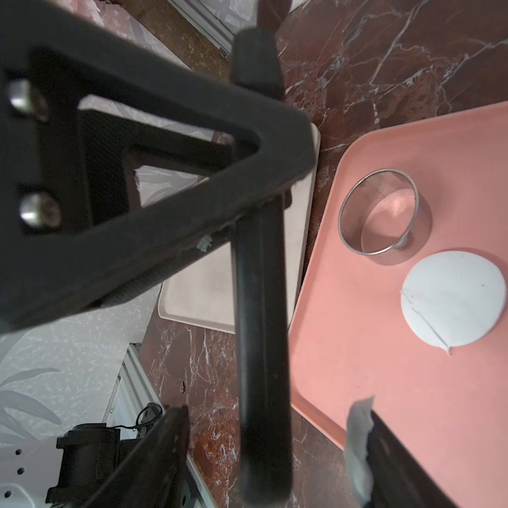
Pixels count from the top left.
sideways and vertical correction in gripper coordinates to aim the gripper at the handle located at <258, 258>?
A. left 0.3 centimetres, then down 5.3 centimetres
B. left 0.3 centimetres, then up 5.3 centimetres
B.
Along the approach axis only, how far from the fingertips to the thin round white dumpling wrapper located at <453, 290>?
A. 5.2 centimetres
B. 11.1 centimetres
B.
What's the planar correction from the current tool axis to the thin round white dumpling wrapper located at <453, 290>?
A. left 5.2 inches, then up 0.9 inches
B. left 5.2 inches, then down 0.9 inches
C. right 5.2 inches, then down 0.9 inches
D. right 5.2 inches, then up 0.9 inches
C.
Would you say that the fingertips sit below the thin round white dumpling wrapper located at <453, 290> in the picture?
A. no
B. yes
B.
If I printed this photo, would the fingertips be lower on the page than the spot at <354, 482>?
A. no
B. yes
A.
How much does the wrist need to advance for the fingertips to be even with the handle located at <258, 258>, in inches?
0.2 inches
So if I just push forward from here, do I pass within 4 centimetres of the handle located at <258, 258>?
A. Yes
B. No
B.
